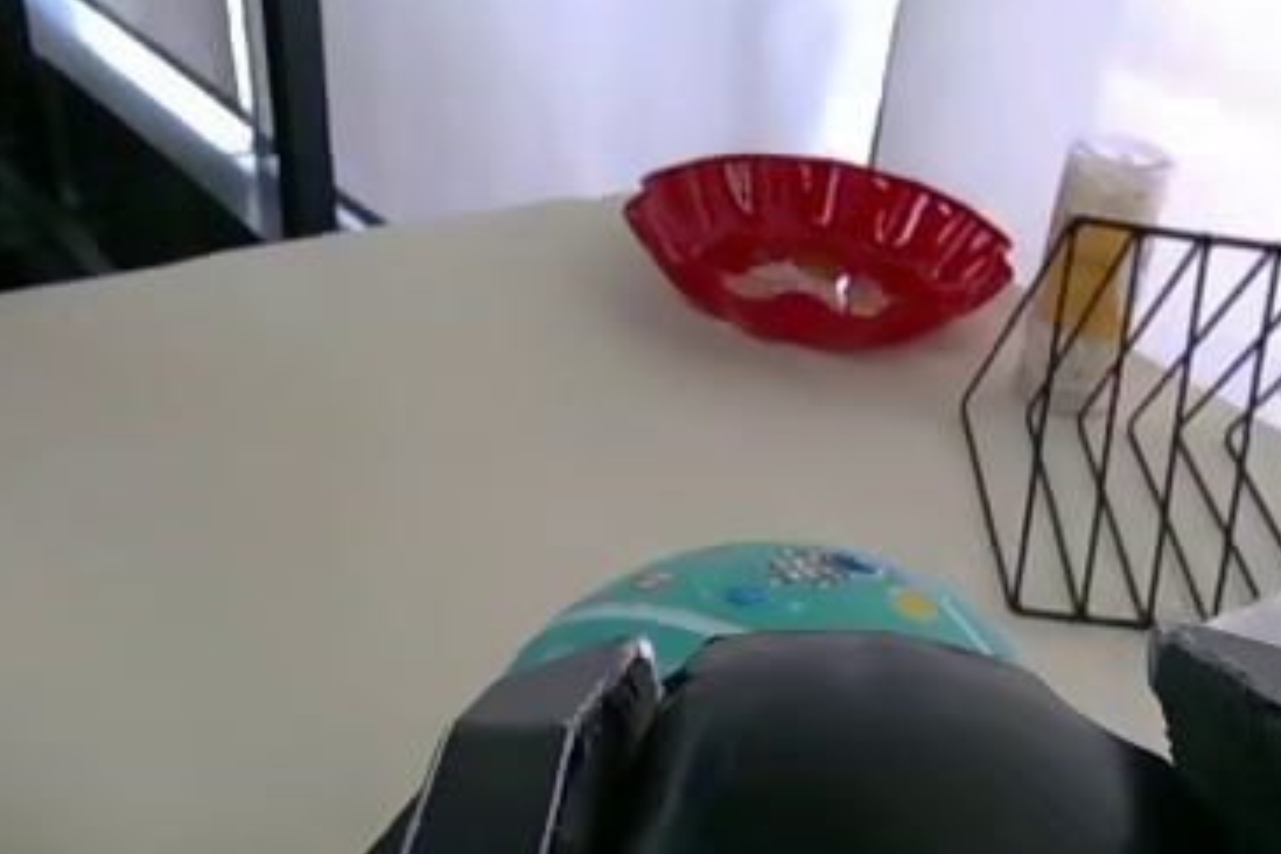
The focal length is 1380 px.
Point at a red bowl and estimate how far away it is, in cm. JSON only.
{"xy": [827, 253], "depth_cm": 93.6}
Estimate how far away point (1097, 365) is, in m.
0.77
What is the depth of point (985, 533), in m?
0.67
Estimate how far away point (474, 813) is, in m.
0.07
